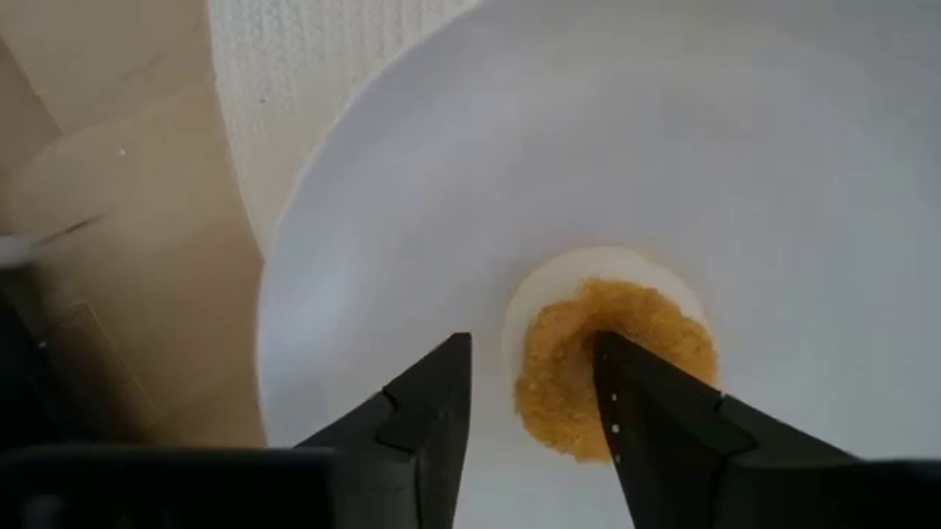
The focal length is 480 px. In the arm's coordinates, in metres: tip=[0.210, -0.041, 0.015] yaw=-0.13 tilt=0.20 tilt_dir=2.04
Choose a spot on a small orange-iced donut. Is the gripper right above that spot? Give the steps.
Small orange-iced donut: pixel (560, 369)
Spot straight below the gripper: (519, 346)
Error right in the picture ≈ 0.010 m
Error up in the picture ≈ -0.005 m
Picture right, in the arm's axes = (cos(yaw), sin(yaw)) = (cos(-0.13), sin(-0.13)) = (0.992, -0.130)
Picture up, in the arm's axes = (-sin(yaw), cos(yaw)) = (0.130, 0.992)
Move = error right × picture right + error up × picture up = 0.010 × (0.992, -0.130) + (-0.005) × (0.130, 0.992) = (0.009, -0.006) m
Target = tip + move = (0.210, -0.041) + (0.009, -0.006) = (0.219, -0.047) m
Distance to move = √(0.009² + (-0.006)²) = 0.011 m
Lined up (within 0.02 m)? 0.011 < 0.02, so yes
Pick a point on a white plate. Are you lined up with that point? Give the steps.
White plate: pixel (384, 221)
Spot straight below the gripper: (519, 346)
Error right in the picture ≈ -0.034 m
Error up in the picture ≈ 0.029 m
Picture right, in the arm's axes = (cos(yaw), sin(yaw)) = (cos(-0.13), sin(-0.13)) = (0.992, -0.130)
Picture up, in the arm's axes = (-sin(yaw), cos(yaw)) = (0.130, 0.992)
Move = error right × picture right + error up × picture up = -0.034 × (0.992, -0.130) + 0.029 × (0.130, 0.992) = (-0.030, 0.033) m
Target = tip + move = (0.210, -0.041) + (-0.030, 0.033) = (0.180, -0.008) m
Distance to move = √((-0.030)² + 0.033²) = 0.045 m
Lined up (within 0.02 m)? 0.045 ≥ 0.02, so no
